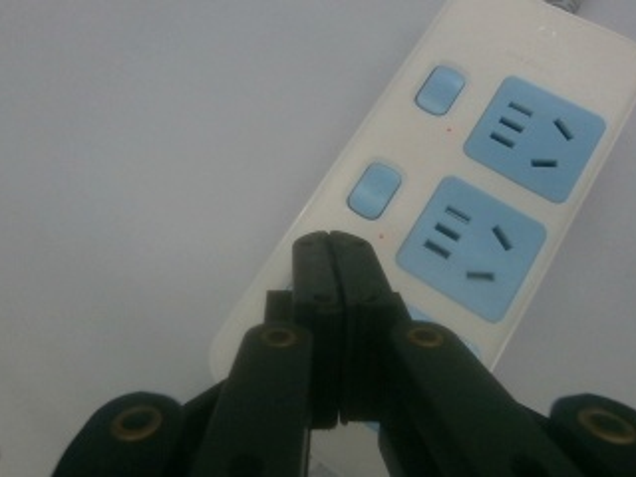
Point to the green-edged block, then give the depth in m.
No green-edged block in view.
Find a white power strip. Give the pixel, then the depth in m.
(485, 169), 0.14 m
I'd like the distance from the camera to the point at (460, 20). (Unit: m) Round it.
0.16
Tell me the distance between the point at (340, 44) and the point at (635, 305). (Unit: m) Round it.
0.15
